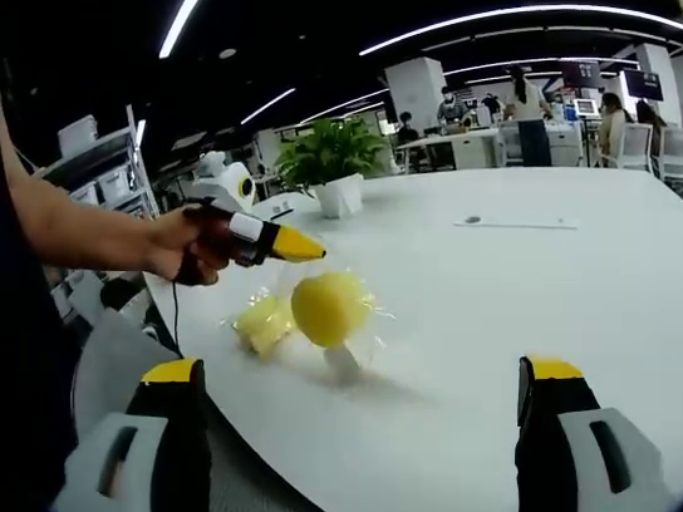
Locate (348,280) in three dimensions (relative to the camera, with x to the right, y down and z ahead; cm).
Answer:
(0.7, 2.4, 25.6)

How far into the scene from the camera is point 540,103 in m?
1.728

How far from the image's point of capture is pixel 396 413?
0.223 m

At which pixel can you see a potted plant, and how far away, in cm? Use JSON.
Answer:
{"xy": [333, 156], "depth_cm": 74.8}

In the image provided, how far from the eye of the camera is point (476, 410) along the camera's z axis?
0.626 ft

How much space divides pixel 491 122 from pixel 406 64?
7.268ft

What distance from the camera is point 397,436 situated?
19.9cm

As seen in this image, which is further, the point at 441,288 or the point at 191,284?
the point at 441,288

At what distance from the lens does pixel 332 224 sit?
2.738 feet

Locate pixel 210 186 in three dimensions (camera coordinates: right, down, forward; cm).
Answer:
(-15.2, -7.8, 26.9)

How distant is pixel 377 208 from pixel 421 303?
1.742 feet

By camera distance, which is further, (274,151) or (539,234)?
(274,151)

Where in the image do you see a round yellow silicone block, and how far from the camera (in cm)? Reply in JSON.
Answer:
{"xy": [327, 308], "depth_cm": 24.7}

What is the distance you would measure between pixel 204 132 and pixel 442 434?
6479 mm

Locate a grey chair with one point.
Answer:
(123, 357)

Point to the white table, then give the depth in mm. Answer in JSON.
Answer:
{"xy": [563, 276], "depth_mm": 287}

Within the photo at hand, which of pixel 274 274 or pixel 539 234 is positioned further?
pixel 274 274

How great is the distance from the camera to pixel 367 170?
0.809 meters

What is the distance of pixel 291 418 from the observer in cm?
25.0

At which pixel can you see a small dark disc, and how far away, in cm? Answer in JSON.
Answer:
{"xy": [472, 218], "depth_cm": 56.0}

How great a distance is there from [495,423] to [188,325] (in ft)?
1.919

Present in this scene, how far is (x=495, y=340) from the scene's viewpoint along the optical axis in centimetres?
25.4
